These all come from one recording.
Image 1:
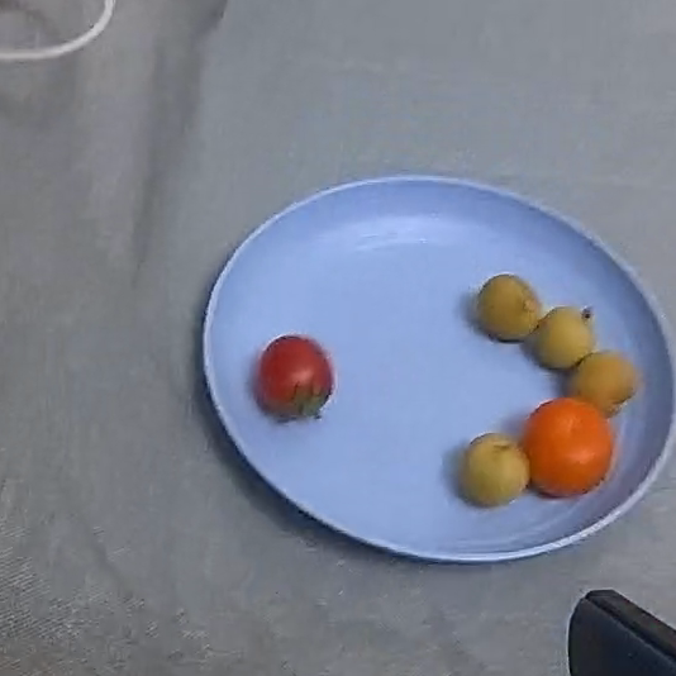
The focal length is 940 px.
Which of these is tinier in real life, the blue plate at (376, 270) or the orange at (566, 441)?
The orange.
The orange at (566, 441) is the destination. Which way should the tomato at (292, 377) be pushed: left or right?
Right.
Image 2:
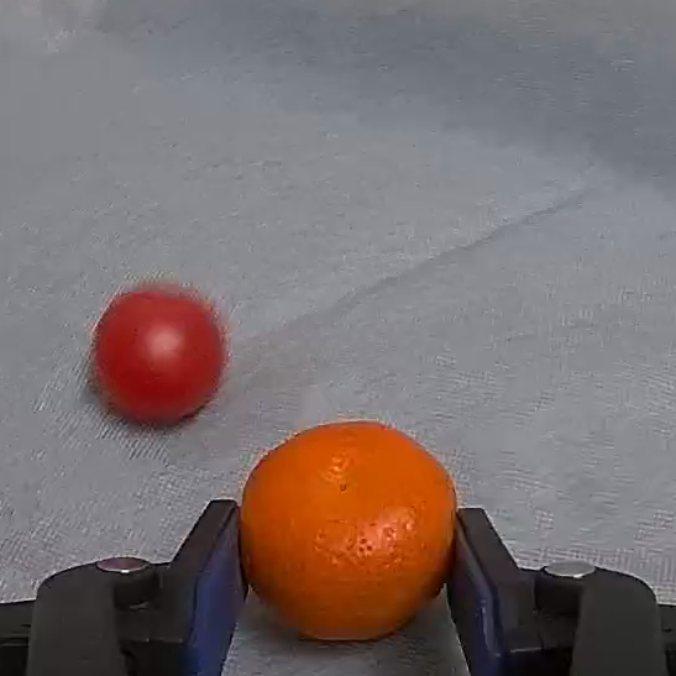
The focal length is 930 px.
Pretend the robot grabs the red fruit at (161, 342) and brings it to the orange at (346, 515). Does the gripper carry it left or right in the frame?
Right.
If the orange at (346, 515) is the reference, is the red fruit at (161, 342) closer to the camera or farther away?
Farther.
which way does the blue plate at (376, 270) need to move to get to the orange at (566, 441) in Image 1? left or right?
Right.
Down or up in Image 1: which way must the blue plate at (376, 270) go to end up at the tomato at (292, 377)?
Down.
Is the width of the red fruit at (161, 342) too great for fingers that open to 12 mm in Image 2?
Yes.
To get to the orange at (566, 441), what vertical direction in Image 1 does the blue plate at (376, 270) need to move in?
Down.
